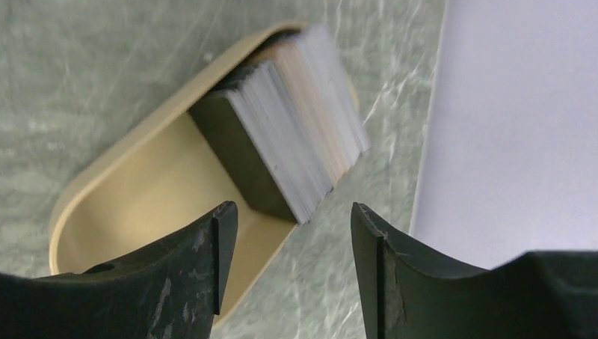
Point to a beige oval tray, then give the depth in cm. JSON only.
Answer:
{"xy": [132, 200], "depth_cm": 18.3}

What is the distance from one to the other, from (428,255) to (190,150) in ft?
0.516

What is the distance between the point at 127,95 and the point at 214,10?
7.4cm

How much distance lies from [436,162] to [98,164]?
380 mm

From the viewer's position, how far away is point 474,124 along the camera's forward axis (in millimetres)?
385

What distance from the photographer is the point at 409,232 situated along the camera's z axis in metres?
0.381

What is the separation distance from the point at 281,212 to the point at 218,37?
0.377 feet

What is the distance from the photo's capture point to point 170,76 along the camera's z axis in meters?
0.187

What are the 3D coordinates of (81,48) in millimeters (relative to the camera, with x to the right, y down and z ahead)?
(-106, -59, 159)

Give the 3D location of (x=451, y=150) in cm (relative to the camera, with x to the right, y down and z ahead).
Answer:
(19.3, -2.4, 40.4)

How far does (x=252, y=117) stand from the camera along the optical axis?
0.524 feet

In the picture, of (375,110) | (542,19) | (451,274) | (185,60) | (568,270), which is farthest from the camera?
(542,19)

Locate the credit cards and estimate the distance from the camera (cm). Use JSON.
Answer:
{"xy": [297, 132], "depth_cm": 17.6}

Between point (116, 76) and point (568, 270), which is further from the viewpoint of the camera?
point (116, 76)

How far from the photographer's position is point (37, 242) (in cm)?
15.8

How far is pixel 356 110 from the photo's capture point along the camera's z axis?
0.667 feet

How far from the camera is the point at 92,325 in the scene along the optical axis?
0.054 metres

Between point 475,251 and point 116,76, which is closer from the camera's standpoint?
point 116,76

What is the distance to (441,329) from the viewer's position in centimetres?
5.6
